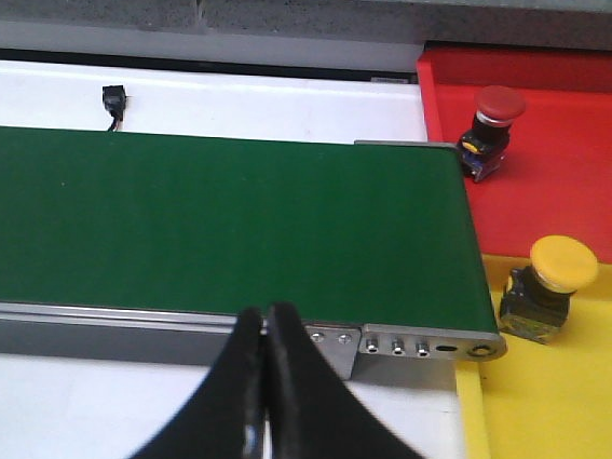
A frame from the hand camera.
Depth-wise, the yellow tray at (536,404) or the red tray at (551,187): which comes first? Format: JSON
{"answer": "yellow tray"}

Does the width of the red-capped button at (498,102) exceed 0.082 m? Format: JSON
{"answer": false}

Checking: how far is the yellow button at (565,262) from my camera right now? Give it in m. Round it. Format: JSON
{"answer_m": 0.32}

